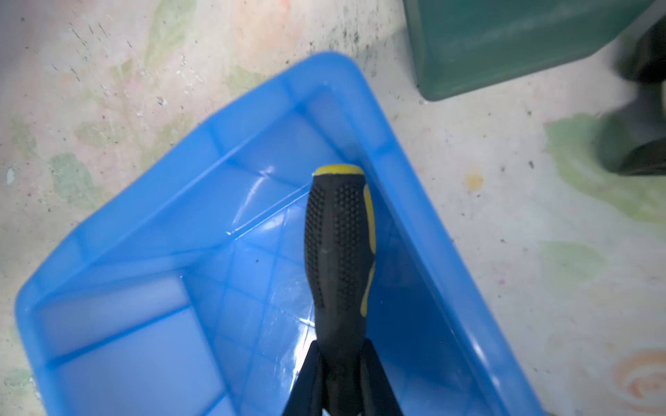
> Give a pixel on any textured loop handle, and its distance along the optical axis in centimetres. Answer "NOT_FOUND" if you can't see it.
NOT_FOUND
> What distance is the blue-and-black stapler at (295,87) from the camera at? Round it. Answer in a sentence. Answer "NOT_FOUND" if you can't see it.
NOT_FOUND
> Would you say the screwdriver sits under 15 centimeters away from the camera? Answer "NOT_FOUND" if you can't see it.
Yes.
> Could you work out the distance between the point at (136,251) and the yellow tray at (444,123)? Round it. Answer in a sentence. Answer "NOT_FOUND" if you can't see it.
NOT_FOUND
